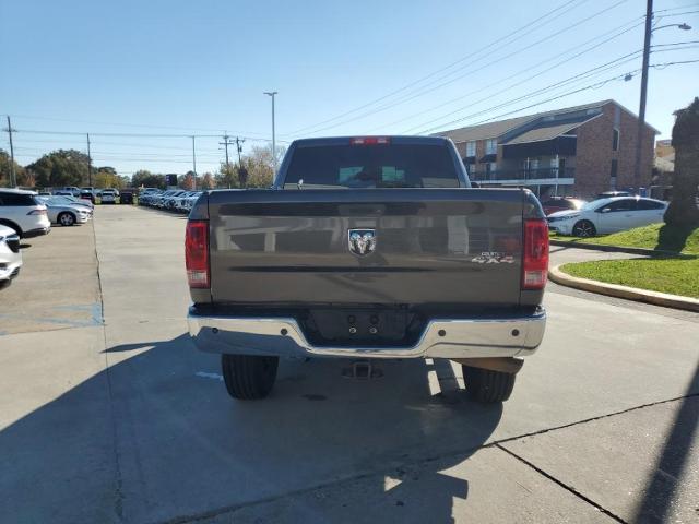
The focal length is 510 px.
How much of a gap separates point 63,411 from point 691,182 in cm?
1539

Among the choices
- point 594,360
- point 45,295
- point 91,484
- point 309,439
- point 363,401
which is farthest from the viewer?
point 45,295

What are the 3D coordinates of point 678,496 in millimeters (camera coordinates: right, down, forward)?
(1793, 1276, 2789)

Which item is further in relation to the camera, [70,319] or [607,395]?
[70,319]

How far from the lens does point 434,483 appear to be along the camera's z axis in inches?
115

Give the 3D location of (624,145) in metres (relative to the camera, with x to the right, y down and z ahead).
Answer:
(25.54, -10.82, 47.62)

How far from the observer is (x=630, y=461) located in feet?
10.4

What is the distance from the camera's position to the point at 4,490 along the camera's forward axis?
2842mm

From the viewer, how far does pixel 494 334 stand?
2988 millimetres

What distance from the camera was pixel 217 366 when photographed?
4.91 meters

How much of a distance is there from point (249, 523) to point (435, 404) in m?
1.90

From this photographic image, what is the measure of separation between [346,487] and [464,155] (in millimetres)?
58248

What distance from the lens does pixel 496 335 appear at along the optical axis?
2992 millimetres

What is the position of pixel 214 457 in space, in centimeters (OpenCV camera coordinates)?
(-85, 123, 321)

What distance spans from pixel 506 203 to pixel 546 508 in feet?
5.47

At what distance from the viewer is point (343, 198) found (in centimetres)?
308

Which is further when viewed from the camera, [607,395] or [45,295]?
[45,295]

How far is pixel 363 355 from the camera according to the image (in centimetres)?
304

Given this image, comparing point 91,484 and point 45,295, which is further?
point 45,295

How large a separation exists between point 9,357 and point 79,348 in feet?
2.06

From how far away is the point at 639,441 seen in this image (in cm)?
342

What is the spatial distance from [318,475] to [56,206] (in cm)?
2711

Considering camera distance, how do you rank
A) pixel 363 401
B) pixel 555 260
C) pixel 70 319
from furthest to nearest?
1. pixel 555 260
2. pixel 70 319
3. pixel 363 401
